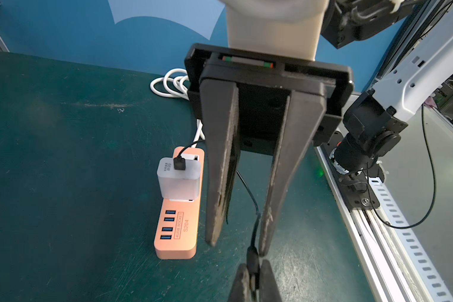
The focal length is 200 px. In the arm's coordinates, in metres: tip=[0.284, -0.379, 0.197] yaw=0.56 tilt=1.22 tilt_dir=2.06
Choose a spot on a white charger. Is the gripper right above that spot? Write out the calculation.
White charger: at (179, 175)
Where the gripper would land: (252, 265)
Offset right in the image: about -0.070 m
Offset up in the image: about 0.117 m
Image right, in the arm's axes = (cos(yaw), sin(yaw)) = (cos(0.56), sin(0.56)) = (0.847, 0.531)
Image up, in the arm's axes = (-sin(yaw), cos(yaw)) = (-0.531, 0.847)
Move = offset right * image right + offset up * image up = -0.070 * (0.847, 0.531) + 0.117 * (-0.531, 0.847) = (-0.121, 0.062) m
Goal = tip + move = (0.284, -0.379) + (-0.121, 0.062) = (0.163, -0.317) m
Distance to move = sqrt((-0.121)^2 + 0.062^2) = 0.136 m
Lined up (within 0.02 m)? 0.136 >= 0.02, so no
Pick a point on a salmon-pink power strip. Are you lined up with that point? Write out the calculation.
Salmon-pink power strip: at (176, 230)
Where the gripper would land: (252, 265)
Offset right in the image: about -0.067 m
Offset up in the image: about 0.072 m
Image right, in the arm's axes = (cos(yaw), sin(yaw)) = (cos(0.56), sin(0.56)) = (0.847, 0.531)
Image up, in the arm's axes = (-sin(yaw), cos(yaw)) = (-0.531, 0.847)
Move = offset right * image right + offset up * image up = -0.067 * (0.847, 0.531) + 0.072 * (-0.531, 0.847) = (-0.095, 0.025) m
Goal = tip + move = (0.284, -0.379) + (-0.095, 0.025) = (0.189, -0.354) m
Distance to move = sqrt((-0.095)^2 + 0.025^2) = 0.098 m
Lined up (within 0.02 m)? 0.098 >= 0.02, so no
